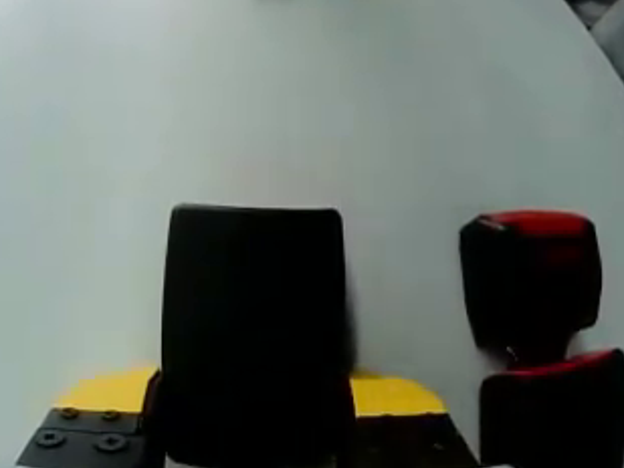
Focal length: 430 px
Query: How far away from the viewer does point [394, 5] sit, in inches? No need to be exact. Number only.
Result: 8
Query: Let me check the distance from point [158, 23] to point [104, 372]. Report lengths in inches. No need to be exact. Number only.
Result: 7
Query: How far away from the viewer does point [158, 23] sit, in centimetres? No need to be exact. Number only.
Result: 19
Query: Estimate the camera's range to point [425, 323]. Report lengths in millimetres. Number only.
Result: 146
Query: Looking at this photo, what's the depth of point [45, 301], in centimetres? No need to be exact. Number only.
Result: 13
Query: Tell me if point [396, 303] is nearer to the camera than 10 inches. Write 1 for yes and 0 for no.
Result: 1
